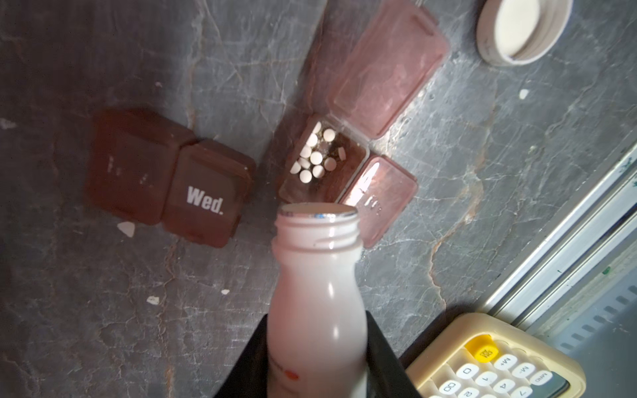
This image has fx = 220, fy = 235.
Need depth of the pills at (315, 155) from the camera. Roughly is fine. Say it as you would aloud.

one hundred nine millimetres

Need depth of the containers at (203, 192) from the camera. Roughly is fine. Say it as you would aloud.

ninety-three millimetres

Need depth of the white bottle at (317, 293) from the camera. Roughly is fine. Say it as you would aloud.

sixty-five millimetres

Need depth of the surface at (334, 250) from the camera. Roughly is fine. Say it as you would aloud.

sixty-four millimetres

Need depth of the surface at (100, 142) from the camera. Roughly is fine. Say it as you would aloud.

eighty-two millimetres

